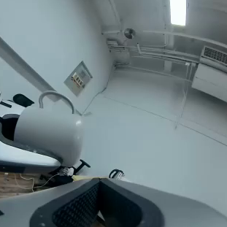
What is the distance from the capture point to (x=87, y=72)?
213.3cm

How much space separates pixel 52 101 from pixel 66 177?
1.25 m

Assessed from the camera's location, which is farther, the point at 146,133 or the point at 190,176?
the point at 146,133

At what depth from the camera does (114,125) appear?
2.12 metres

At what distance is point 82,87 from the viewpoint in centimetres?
214.1

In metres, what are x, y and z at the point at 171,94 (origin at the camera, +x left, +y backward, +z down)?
(-1.168, -2.128, -0.391)

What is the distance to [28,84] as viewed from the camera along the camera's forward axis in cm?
127.1

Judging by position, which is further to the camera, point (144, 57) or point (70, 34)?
point (144, 57)

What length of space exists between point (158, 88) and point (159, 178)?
5.590 ft

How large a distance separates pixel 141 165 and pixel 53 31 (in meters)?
2.45

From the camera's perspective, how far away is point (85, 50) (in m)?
1.91

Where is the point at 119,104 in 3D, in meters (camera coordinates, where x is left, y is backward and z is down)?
(-0.140, -2.344, -0.186)

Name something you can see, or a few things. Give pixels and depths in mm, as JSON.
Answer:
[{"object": "held cup", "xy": [50, 132], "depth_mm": 114}]

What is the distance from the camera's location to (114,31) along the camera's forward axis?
6.342ft

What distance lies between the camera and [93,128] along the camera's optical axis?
221.7 centimetres

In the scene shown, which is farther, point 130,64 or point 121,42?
point 130,64

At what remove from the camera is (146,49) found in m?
2.02

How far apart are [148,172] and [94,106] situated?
5.649 feet
